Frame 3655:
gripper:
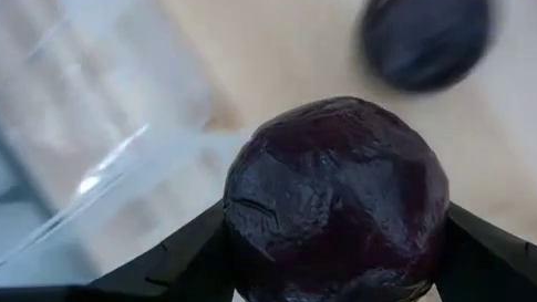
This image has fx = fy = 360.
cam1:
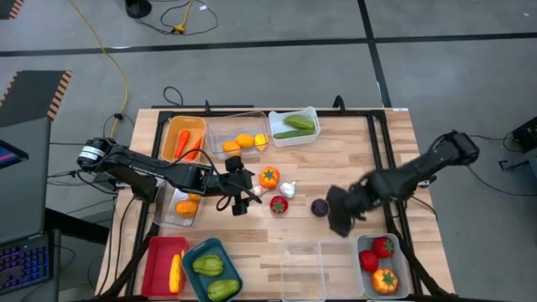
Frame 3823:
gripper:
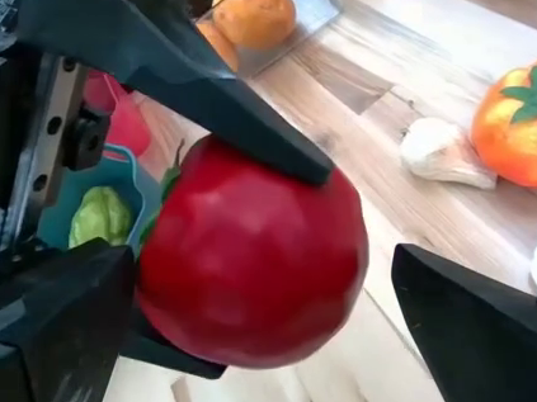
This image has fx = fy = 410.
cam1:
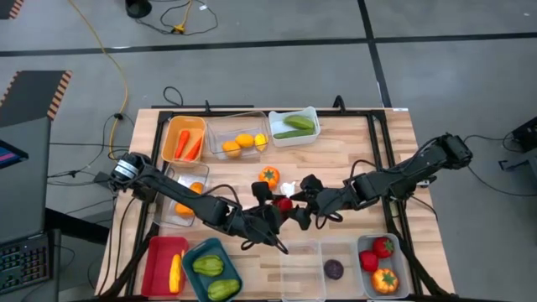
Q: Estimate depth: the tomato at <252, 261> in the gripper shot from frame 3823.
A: 3.7 in
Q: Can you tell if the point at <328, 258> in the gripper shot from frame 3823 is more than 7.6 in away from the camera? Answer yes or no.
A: no
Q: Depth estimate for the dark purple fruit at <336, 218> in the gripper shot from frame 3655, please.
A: 2.9 in
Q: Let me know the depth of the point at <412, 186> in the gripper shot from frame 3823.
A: 12.6 in
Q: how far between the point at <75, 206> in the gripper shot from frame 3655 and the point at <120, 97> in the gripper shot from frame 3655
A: 4.1 in
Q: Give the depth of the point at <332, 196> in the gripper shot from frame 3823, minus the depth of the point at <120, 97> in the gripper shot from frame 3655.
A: -6.6 in
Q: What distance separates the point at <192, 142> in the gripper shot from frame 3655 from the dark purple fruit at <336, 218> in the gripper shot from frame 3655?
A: 7.8 in
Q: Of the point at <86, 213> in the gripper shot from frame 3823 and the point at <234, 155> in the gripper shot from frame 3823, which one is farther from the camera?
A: the point at <86, 213> in the gripper shot from frame 3823
